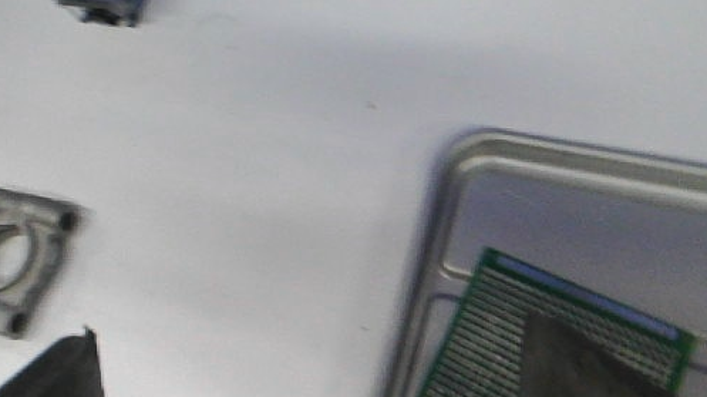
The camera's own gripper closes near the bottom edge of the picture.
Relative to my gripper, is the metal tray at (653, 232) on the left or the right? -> That's right.
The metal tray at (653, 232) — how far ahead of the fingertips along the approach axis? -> The metal tray at (653, 232): 9.5 cm.
